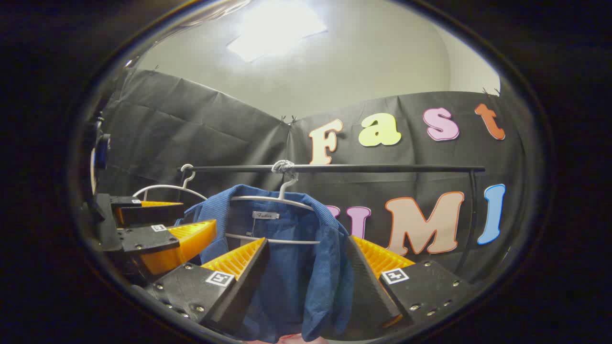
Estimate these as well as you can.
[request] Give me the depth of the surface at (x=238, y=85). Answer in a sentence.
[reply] From the lens, the surface at (x=238, y=85) is about 108.0cm away.
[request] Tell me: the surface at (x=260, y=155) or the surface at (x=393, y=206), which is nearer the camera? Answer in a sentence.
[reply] Between the surface at (x=393, y=206) and the surface at (x=260, y=155), the nearer to the camera turns out to be the surface at (x=393, y=206).
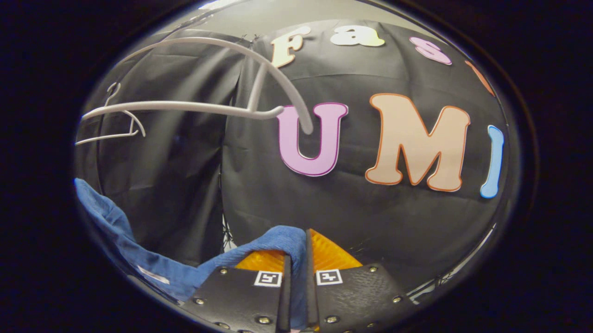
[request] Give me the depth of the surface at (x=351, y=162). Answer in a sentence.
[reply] From the lens, the surface at (x=351, y=162) is about 42.6cm away.
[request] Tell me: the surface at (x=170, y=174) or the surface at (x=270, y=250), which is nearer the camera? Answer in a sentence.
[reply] Between the surface at (x=270, y=250) and the surface at (x=170, y=174), the nearer to the camera turns out to be the surface at (x=270, y=250).
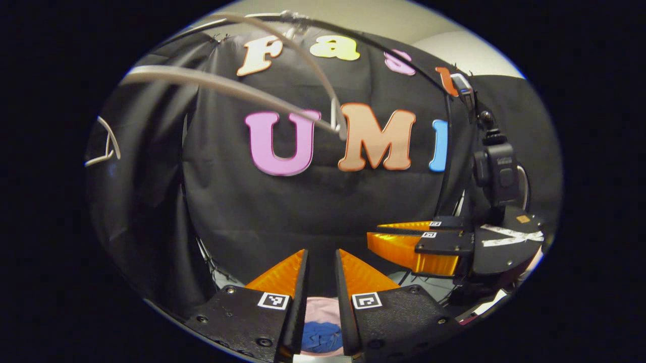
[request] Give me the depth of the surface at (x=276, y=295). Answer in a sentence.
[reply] From the lens, the surface at (x=276, y=295) is about 6.2cm away.
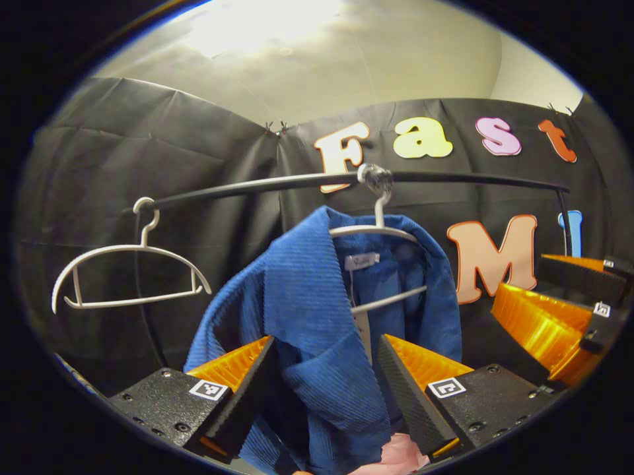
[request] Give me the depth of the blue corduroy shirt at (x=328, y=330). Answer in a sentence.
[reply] From the lens, the blue corduroy shirt at (x=328, y=330) is about 13.9cm away.
